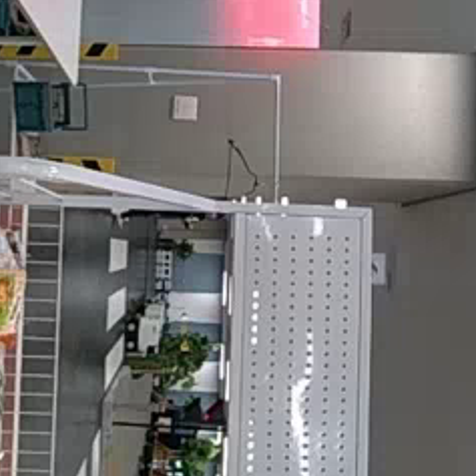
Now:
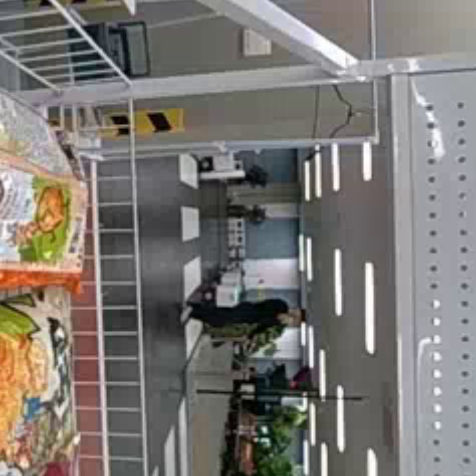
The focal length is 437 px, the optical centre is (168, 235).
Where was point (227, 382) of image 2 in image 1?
[145, 414]
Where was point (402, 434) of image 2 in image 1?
[230, 451]
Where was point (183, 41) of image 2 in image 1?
[121, 99]
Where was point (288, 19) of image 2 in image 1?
[161, 190]
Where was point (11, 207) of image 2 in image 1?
out of view
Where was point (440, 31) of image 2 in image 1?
[334, 119]
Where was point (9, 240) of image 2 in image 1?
out of view
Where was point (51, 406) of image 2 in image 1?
out of view
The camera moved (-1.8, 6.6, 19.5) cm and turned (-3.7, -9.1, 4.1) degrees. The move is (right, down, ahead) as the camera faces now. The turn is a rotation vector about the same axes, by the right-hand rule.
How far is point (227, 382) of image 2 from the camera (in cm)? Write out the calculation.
Same point in image 1: (145, 414)
Lens distortion: small
With the camera's turn undone = (145, 414) rotated by (3.7, 9.1, -4.1) degrees = (226, 382)
Shift in x = 226 - 227 = -1 px, too small to triangulate
Estimated depth ~ 697.7 cm
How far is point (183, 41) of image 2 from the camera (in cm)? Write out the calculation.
Same point in image 1: (121, 99)
Lens distortion: small
With the camera's turn undone = (121, 99) rotated by (3.7, 9.1, -4.1) degrees = (180, 70)
Shift in y = 70 - 41 = 29 px
Pixels from centre = 70 - 235 = -165 px
Depth = (focal length * move down - pixels from centre * move ahead) / shift = (437 * 6.6 - (-165) * 19.5) / 29 = (2884.2 - (-3217.5)) / 29 = 6101.7 / 29 = 210.4 cm
